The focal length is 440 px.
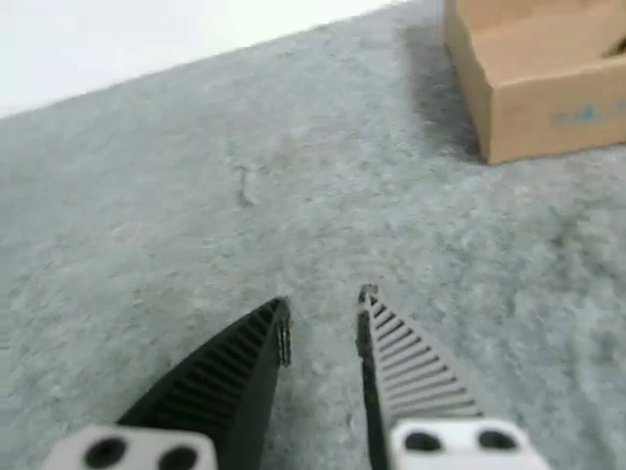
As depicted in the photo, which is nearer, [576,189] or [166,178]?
[576,189]

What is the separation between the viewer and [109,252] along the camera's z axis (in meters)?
0.286

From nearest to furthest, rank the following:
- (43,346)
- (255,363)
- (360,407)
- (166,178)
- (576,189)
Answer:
(255,363)
(360,407)
(576,189)
(43,346)
(166,178)

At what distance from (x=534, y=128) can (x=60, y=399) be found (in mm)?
276

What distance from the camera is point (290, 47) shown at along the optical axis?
396mm

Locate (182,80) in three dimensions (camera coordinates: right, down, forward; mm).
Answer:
(-121, -142, 409)

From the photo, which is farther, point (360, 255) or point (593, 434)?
point (360, 255)

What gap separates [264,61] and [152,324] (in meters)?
0.257

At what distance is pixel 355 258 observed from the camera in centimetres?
22.9

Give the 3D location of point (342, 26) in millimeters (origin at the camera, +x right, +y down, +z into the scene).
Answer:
(26, -184, 393)

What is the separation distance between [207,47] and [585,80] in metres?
0.335

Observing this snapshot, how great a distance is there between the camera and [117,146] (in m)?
0.366

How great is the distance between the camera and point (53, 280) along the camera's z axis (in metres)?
0.282

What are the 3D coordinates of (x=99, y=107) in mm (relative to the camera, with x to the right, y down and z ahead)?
(-202, -120, 420)

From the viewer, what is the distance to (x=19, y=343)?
256mm

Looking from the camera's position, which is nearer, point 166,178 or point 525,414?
point 525,414

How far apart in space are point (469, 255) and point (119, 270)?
0.667 feet

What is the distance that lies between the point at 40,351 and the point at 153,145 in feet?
0.571

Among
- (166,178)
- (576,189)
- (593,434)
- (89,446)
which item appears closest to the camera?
(89,446)

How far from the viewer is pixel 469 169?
0.248m

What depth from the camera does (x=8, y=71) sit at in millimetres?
437

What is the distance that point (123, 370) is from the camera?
22.5cm

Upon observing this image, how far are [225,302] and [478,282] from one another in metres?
0.128
